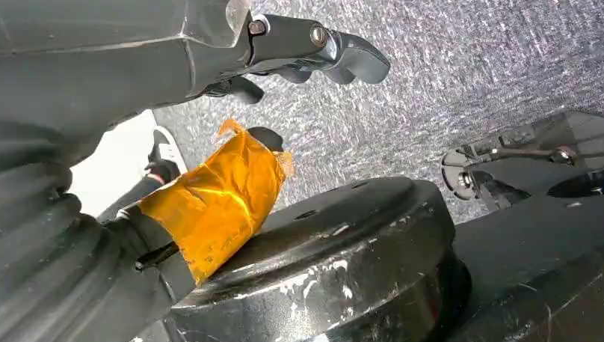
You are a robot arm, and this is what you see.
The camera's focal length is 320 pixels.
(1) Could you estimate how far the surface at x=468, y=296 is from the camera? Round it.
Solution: Around 4 inches.
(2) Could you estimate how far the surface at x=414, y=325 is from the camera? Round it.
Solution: Around 3 inches.
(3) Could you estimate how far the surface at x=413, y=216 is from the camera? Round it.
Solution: Around 4 inches.
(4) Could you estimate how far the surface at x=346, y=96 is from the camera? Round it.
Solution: Around 27 inches.
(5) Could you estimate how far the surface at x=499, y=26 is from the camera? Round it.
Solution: Around 19 inches.
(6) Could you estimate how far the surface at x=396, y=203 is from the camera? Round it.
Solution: Around 4 inches.
